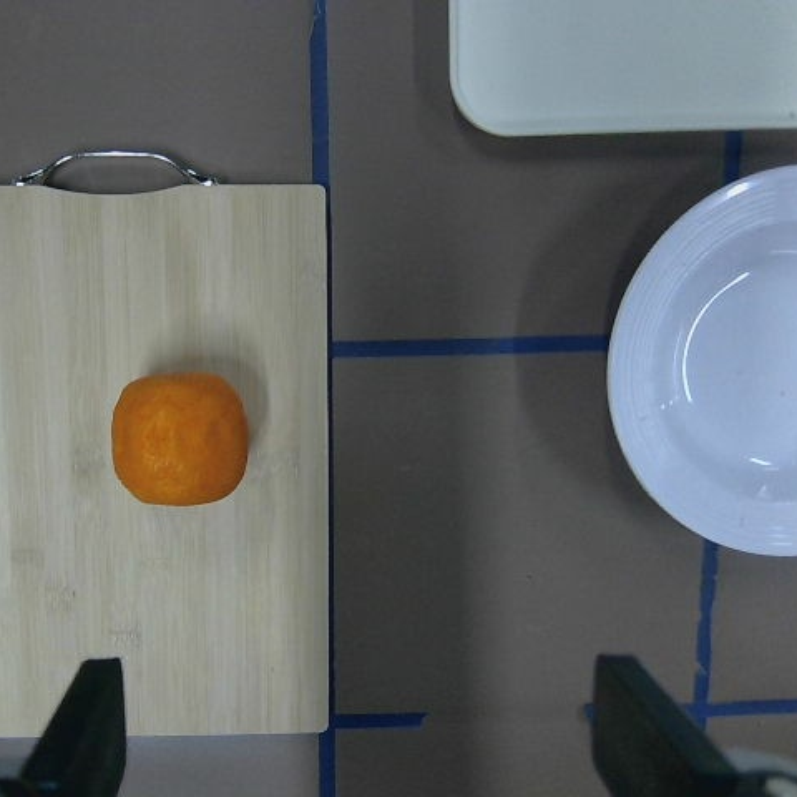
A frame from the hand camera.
The distance from the fingertips to the orange is 21.0 centimeters.
Distance from the fingertips to the round plate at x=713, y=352: 33.1 centimeters.
